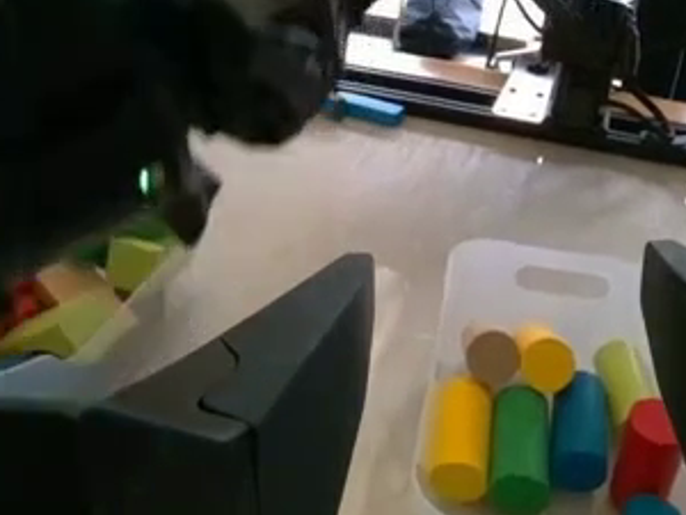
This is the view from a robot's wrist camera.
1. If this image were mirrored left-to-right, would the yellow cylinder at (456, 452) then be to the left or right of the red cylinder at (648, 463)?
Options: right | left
right
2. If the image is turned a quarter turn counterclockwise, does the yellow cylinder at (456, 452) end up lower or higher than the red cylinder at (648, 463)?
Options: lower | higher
lower
